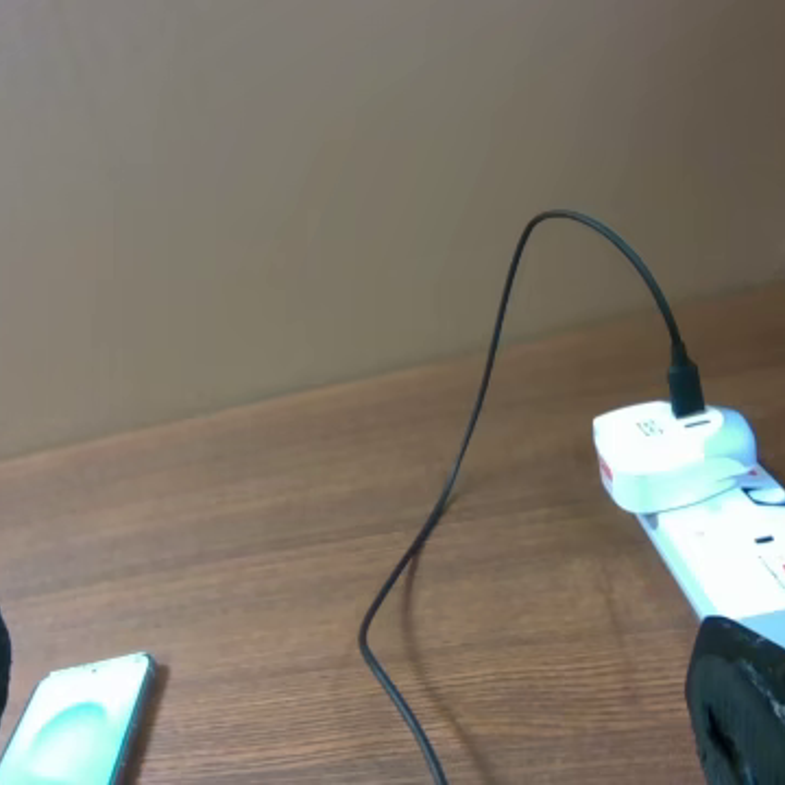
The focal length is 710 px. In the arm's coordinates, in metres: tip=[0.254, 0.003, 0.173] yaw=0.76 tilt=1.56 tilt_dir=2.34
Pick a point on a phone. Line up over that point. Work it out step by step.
Phone: at (66, 749)
Going straight down, the gripper lands: below the picture
Error right in the picture ≈ -0.191 m
Error up in the picture ≈ 0.156 m
Picture right, in the arm's axes = (cos(yaw), sin(yaw)) = (cos(0.76), sin(0.76)) = (0.725, 0.689)
Picture up, in the arm's axes = (-sin(yaw), cos(yaw)) = (-0.689, 0.725)
Move = error right · picture right + error up · picture up = -0.191 · (0.725, 0.689) + 0.156 · (-0.689, 0.725) = (-0.246, -0.018) m
New position = tip + move = (0.254, 0.003) + (-0.246, -0.018) = (0.008, -0.015) m
Length of the move = √((-0.246)² + (-0.018)²) = 0.247 m
Lined up before moving (within 0.02 m)? 0.247 ≥ 0.02, so no
